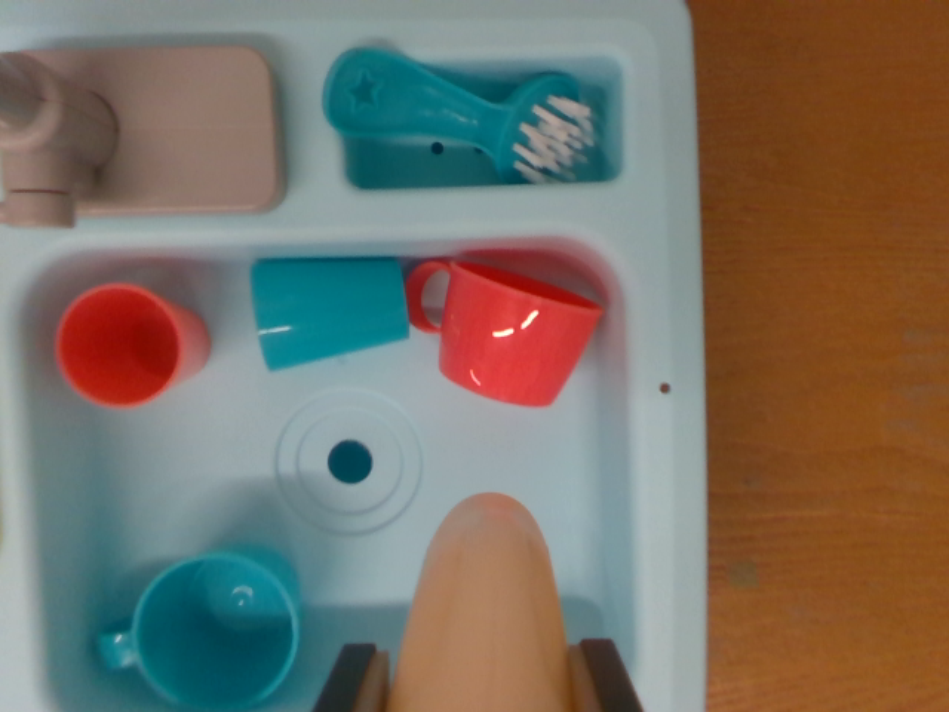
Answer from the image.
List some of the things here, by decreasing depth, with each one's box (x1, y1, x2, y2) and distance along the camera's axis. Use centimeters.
1. light blue toy sink: [0, 0, 706, 712], 36.5 cm
2. teal cup: [98, 549, 300, 711], 35.6 cm
3. red cup: [56, 283, 211, 408], 33.8 cm
4. teal cup: [251, 258, 409, 371], 32.2 cm
5. red cup: [406, 260, 602, 406], 31.3 cm
6. teal scrub brush: [323, 49, 595, 184], 30.6 cm
7. beige toy faucet: [0, 53, 117, 227], 23.9 cm

